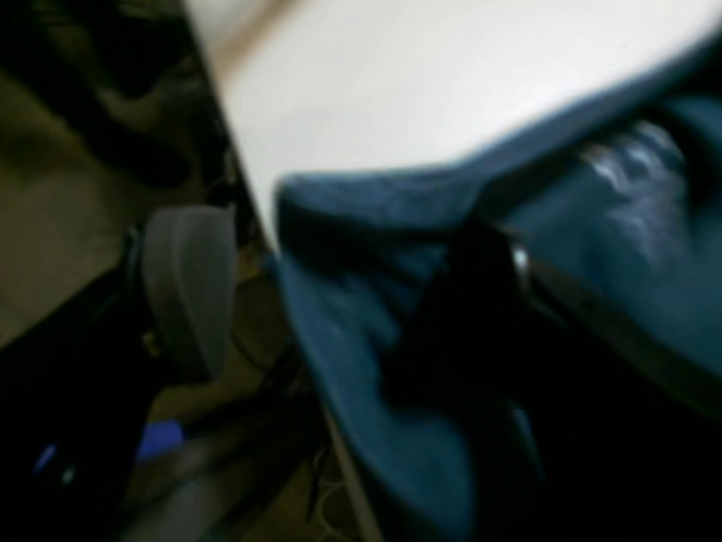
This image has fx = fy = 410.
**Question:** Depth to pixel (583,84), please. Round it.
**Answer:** approximately 7 inches

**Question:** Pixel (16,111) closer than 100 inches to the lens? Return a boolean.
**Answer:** true

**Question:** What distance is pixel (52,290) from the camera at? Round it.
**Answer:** approximately 39 inches

